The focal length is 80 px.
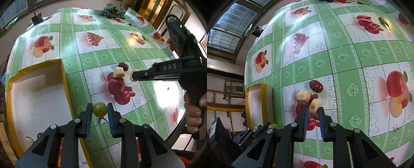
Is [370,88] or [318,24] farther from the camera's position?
[318,24]

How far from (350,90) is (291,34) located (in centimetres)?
26.9

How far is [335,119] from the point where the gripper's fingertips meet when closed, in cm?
5.0

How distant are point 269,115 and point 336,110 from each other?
0.182 meters

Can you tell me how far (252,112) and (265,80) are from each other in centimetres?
18.1

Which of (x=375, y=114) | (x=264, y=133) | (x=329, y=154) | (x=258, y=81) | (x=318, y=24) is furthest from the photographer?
(x=258, y=81)

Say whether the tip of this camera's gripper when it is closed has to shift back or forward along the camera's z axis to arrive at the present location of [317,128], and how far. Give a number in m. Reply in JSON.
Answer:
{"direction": "forward", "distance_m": 0.025}

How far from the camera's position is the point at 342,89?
14.1 cm

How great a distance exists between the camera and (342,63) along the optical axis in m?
0.146

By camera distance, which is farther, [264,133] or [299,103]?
[299,103]

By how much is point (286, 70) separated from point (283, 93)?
6.6cm

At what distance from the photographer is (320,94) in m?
0.160

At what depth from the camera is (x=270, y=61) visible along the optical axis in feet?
0.846

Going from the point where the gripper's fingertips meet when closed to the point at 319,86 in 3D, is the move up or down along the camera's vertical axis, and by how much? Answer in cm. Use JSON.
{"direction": "up", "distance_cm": 4.0}

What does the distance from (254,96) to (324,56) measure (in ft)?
1.032

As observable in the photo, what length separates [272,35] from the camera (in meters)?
0.251

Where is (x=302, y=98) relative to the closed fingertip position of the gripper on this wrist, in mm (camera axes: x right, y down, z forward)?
(-19, -17, 20)

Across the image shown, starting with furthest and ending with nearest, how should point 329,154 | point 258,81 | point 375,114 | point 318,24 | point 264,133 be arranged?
point 258,81 → point 318,24 → point 329,154 → point 375,114 → point 264,133

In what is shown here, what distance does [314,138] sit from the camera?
0.152 metres

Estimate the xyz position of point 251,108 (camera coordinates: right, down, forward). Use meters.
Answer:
(-0.288, 0.090, 0.283)

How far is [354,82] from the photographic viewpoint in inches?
5.21

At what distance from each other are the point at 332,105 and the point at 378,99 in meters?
0.091

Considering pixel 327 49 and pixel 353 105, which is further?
pixel 327 49

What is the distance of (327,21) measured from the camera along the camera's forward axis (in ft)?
0.562

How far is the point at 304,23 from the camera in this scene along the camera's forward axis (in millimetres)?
213

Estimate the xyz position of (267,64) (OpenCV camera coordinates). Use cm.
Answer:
(-17.1, -9.4, 26.0)

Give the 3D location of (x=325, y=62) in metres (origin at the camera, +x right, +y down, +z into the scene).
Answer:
(0.028, -0.055, 0.162)
